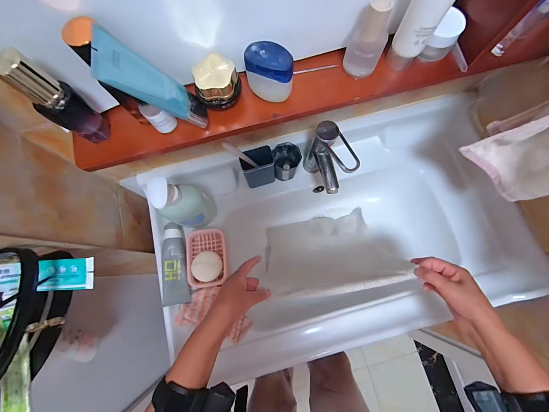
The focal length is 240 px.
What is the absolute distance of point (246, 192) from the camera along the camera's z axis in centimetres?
59.5

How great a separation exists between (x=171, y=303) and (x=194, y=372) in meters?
0.207

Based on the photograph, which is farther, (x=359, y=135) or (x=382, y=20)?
(x=359, y=135)

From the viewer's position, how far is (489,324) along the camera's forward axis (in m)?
0.319

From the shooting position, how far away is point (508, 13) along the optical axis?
264mm

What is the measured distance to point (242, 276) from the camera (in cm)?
41.8

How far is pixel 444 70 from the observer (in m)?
0.334

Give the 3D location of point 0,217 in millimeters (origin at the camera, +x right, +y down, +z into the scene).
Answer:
(-350, 14, 307)

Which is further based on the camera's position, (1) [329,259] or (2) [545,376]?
(1) [329,259]

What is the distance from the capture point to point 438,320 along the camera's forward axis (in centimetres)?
47.7

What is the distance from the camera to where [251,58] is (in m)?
0.268

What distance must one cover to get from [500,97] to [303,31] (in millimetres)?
501

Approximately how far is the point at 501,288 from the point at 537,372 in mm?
293

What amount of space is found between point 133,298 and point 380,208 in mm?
799

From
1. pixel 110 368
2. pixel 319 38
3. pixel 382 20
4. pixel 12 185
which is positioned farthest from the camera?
pixel 110 368

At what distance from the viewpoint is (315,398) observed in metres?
0.600

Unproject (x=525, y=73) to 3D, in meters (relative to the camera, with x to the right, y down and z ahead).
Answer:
(0.481, -0.255, 0.463)

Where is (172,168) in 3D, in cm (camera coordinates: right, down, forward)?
(-23.2, -8.6, 55.0)

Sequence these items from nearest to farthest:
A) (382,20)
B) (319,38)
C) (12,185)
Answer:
1. (382,20)
2. (319,38)
3. (12,185)

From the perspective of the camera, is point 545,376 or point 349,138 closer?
point 545,376

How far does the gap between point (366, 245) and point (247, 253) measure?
0.972 feet

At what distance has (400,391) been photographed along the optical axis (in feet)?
3.548

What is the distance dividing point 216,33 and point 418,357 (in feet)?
4.840
